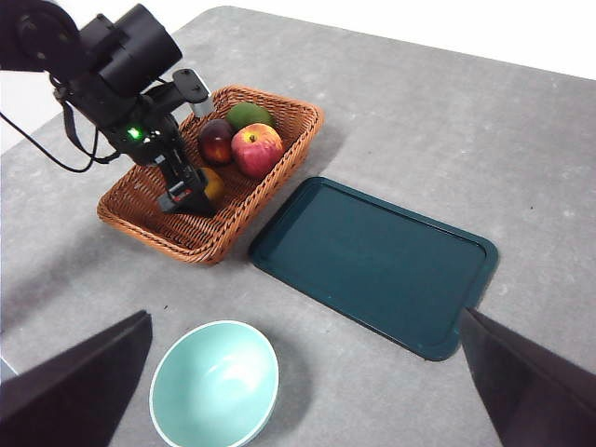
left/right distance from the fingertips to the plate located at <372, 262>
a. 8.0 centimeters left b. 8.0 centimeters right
b.
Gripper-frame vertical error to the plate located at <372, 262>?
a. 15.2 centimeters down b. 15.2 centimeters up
a.
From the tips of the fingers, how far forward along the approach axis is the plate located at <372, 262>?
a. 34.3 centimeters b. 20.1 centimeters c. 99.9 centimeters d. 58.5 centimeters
a.
